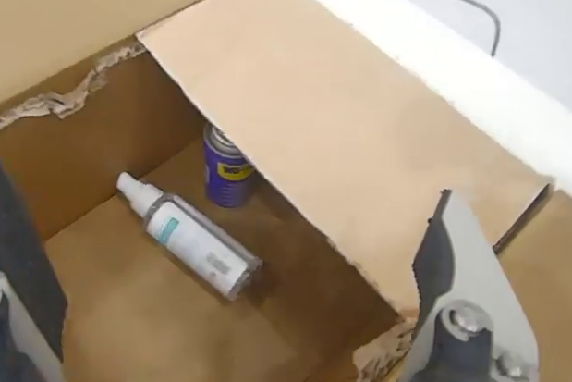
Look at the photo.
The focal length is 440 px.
Q: I need the length of the bottle. Report lengths in centimetres. Use a full sentence.
A: Along its longest axis, the bottle measures 13.7 cm.
Q: Confirm or deny: the bottle is wider than 2 cm. (Y/N)
A: Y
Q: What's the distance from my viewpoint to the can? Report lengths in centimetres. Use a full sentence.
A: The distance from the camera to the can comes out to 32.5 cm.
Q: Please tell me the depth of the bottle as seen from the camera. Report lengths in centimetres. Use a full sentence.
A: The picture puts the bottle at a depth of 33.9 cm.
